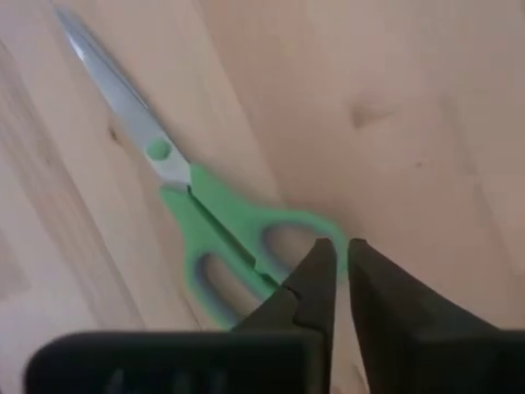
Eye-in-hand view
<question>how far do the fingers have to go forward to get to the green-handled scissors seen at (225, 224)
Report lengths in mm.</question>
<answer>59 millimeters.</answer>
